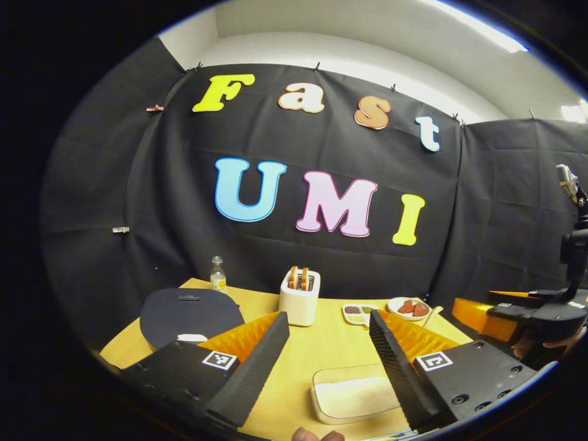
What's the extra depth of pixel (407, 158) beyond pixel (312, 335)?
Answer:
334 mm.
What's the extra depth of pixel (409, 187) beyond pixel (319, 373)?
Answer:
542 mm.
Is distance camera to pixel (284, 173) smaller than 690 mm? True or false?
Answer:
False.
what is distance of pixel (307, 132) to the camera
Answer:
884 mm.
